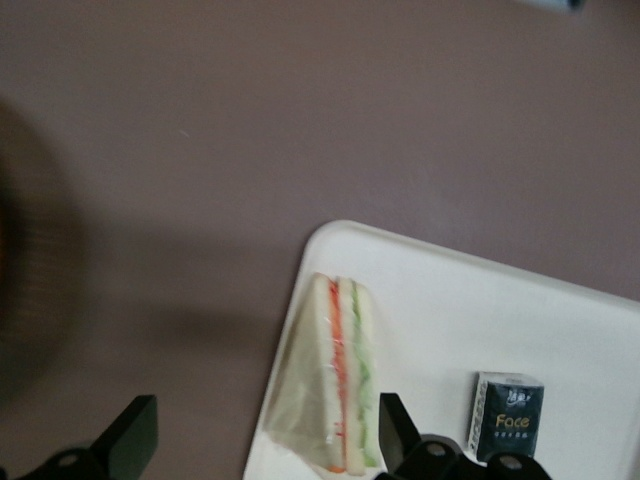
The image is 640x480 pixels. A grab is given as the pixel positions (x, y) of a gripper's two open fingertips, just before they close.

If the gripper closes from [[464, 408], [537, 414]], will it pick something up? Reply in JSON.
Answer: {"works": true}

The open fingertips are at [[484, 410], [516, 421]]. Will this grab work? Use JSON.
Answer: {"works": false, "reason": "too_narrow"}

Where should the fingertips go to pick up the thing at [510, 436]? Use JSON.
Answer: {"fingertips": [[456, 417], [544, 404]]}

